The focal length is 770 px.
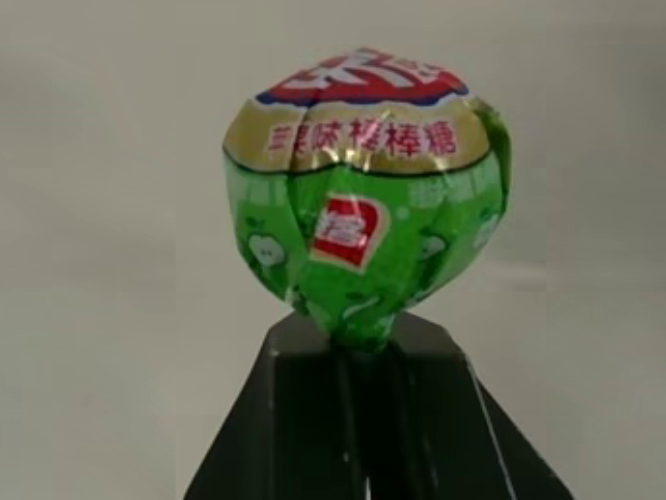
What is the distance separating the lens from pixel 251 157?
7.8 cm

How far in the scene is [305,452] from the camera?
0.220 feet

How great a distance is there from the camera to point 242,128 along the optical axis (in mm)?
82

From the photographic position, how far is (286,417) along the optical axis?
7.1cm

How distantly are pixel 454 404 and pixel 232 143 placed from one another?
0.116 ft

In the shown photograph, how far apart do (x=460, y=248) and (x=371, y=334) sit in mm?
13

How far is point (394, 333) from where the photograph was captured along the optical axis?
8.4 cm

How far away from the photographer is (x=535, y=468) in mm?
69

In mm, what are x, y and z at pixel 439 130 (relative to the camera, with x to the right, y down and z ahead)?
(10, -12, 75)

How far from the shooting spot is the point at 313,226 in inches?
2.93

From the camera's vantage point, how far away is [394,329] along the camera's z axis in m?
0.085

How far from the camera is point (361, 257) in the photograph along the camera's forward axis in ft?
0.244

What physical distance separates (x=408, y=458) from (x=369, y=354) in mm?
15

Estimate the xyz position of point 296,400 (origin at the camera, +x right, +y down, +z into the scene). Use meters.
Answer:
(-0.004, 0.015, 0.073)

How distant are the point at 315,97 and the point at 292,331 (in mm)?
25

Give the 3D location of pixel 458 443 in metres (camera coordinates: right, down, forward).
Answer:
(0.011, 0.018, 0.070)
